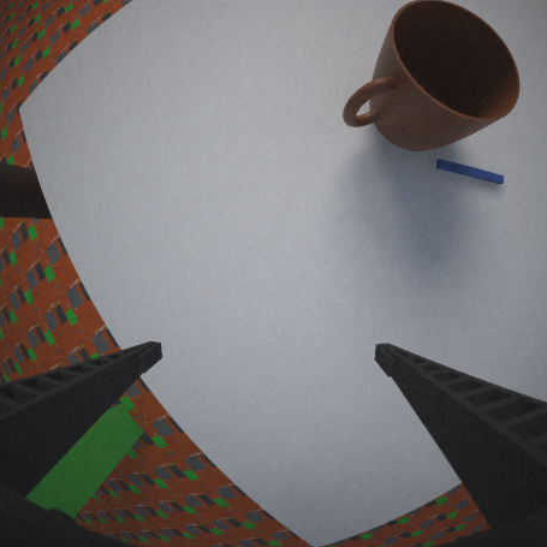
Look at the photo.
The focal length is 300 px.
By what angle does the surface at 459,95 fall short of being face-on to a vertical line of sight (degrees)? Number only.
83
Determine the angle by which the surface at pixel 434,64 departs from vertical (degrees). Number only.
7
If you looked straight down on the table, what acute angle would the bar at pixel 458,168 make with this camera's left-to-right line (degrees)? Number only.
7
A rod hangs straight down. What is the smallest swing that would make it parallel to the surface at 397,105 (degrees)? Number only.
2
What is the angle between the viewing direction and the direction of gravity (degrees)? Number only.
9
